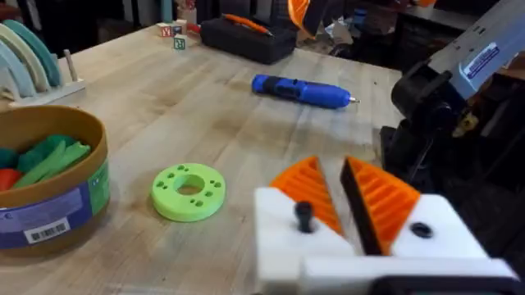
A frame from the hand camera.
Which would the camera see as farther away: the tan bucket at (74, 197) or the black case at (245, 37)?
I'd go with the black case.
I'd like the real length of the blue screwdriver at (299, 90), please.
24.0 centimetres.
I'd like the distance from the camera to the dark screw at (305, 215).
It's roughly 10.7 centimetres from the lens.
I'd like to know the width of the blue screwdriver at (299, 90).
About 4.7 centimetres.
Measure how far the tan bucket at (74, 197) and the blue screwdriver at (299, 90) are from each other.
Straight line: 45.9 centimetres.
